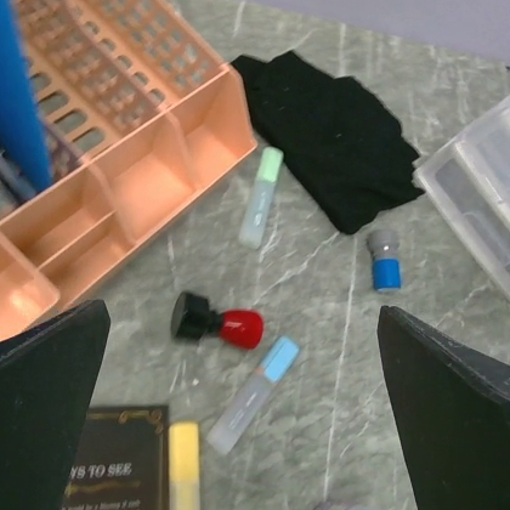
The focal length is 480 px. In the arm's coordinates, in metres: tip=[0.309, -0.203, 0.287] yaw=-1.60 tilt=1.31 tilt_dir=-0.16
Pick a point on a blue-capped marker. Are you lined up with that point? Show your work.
Blue-capped marker: at (255, 391)
Spot straight below the gripper: (106, 401)
Error right in the picture ≈ 0.122 m
Error up in the picture ≈ 0.014 m
Picture right, in the arm's axes = (cos(yaw), sin(yaw)) = (cos(-1.60), sin(-1.60)) = (-0.029, -1.000)
Picture up, in the arm's axes = (-sin(yaw), cos(yaw)) = (1.000, -0.029)
Move = error right * picture right + error up * picture up = 0.122 * (-0.029, -1.000) + 0.014 * (1.000, -0.029) = (0.010, -0.122) m
Target = tip + move = (0.309, -0.203) + (0.010, -0.122) = (0.319, -0.325) m
Length of the move = sqrt(0.010^2 + (-0.122)^2) = 0.122 m
Lined up (within 0.02 m)? 0.122 >= 0.02, so no
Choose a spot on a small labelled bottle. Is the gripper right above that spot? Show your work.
Small labelled bottle: at (253, 230)
Spot straight below the gripper: (106, 401)
Error right in the picture ≈ 0.115 m
Error up in the picture ≈ 0.167 m
Picture right, in the arm's axes = (cos(yaw), sin(yaw)) = (cos(-1.60), sin(-1.60)) = (-0.029, -1.000)
Picture up, in the arm's axes = (-sin(yaw), cos(yaw)) = (1.000, -0.029)
Move = error right * picture right + error up * picture up = 0.115 * (-0.029, -1.000) + 0.167 * (1.000, -0.029) = (0.164, -0.120) m
Target = tip + move = (0.309, -0.203) + (0.164, -0.120) = (0.473, -0.323) m
Length of the move = sqrt(0.164^2 + (-0.120)^2) = 0.203 m
Lined up (within 0.02 m)? 0.203 >= 0.02, so no
